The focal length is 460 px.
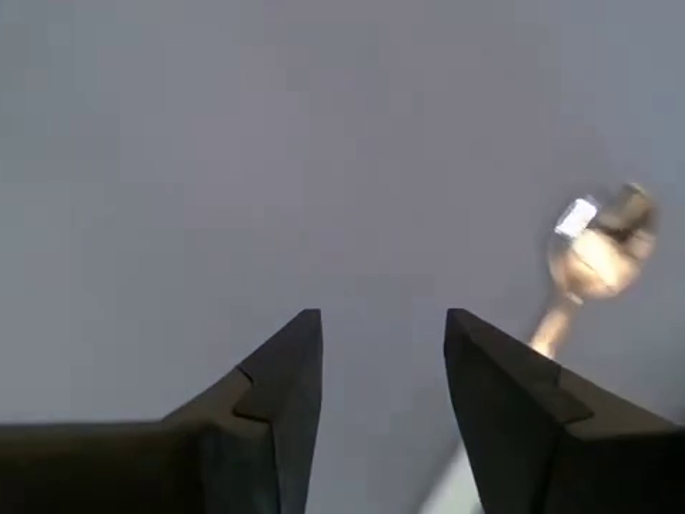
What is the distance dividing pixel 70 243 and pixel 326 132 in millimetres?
107

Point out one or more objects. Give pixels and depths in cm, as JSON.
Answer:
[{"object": "silver spoon", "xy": [594, 244], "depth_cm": 17.3}]

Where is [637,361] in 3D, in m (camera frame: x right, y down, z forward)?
(0.110, 0.039, 0.172)

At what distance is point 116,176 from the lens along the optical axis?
179 millimetres

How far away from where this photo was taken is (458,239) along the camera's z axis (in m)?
0.176

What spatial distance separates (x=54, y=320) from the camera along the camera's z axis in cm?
17.6

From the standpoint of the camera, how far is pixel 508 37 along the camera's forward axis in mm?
180

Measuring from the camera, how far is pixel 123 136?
180mm

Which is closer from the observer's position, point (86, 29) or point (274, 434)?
point (274, 434)

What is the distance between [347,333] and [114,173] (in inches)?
4.26

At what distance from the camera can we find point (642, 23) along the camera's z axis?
18.0cm

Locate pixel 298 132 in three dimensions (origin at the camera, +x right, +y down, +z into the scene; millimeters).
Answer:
(-17, -48, 179)

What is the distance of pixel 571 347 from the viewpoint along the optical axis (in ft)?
0.567

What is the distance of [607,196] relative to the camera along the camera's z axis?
0.176 m

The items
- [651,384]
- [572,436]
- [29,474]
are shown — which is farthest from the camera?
[651,384]

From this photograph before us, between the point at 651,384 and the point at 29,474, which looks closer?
the point at 29,474

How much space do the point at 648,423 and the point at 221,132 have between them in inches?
6.42

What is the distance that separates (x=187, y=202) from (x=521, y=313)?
13.3cm
